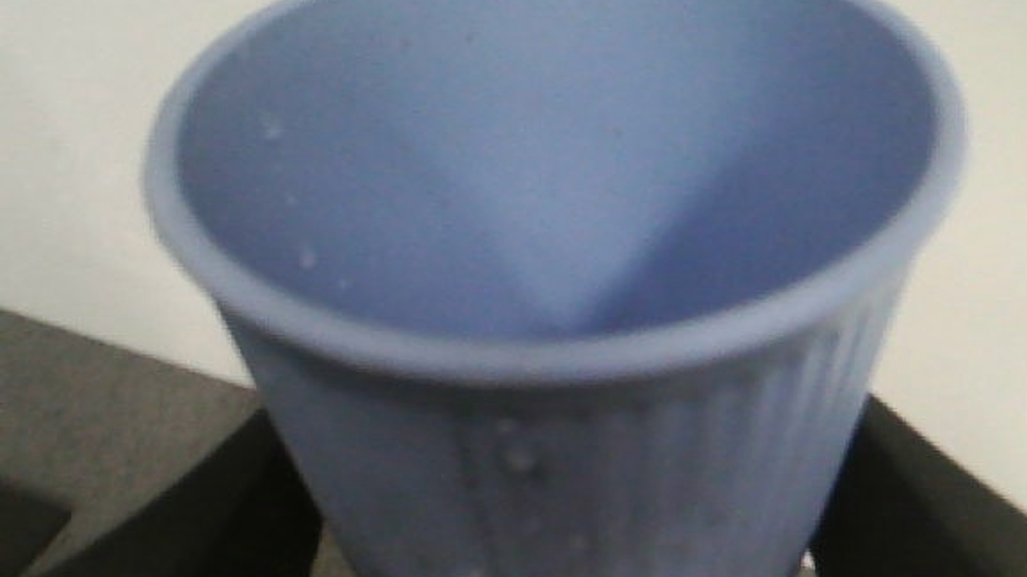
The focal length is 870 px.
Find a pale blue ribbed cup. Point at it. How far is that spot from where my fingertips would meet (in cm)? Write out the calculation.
Where the fingertips would meet: pixel (581, 449), depth ≈ 11.7 cm
Pale blue ribbed cup: pixel (552, 223), depth ≈ 13.9 cm
Ahead = object depth − fingertip depth = 13.9 − 11.7 = 2.2 cm
Right of the fingertips ≈ -0.5 cm
Down from the fingertips ≈ -3.0 cm
Total distance = √(ahead² + right² + down²) = √(2.2² + (-0.5)² + (-3.0)²) = 3.8 cm
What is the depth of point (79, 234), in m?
0.447
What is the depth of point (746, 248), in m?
0.128
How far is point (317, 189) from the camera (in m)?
0.112
